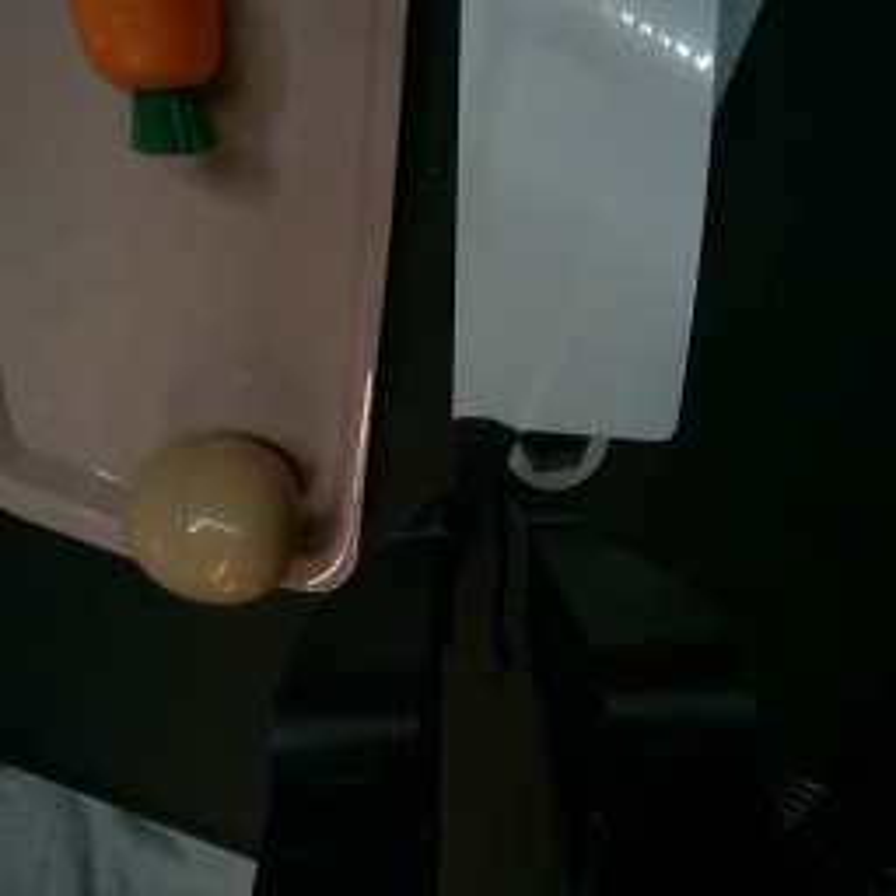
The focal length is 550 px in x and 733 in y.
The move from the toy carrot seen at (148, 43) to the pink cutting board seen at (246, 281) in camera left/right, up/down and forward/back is 1 cm right, 3 cm down and 4 cm forward.
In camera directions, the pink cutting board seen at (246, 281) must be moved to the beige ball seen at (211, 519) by 1 cm left, 5 cm down and 1 cm back.
